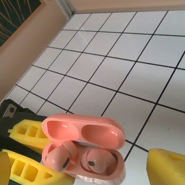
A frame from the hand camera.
Question: how far in front of the tool tip is the case at <83, 132>, along the approach
Answer: Roughly 3.3cm.

Question: Looking at the image, how far left or right of the fingertips is the case at <83, 132>?
Answer: Right 0.4cm.

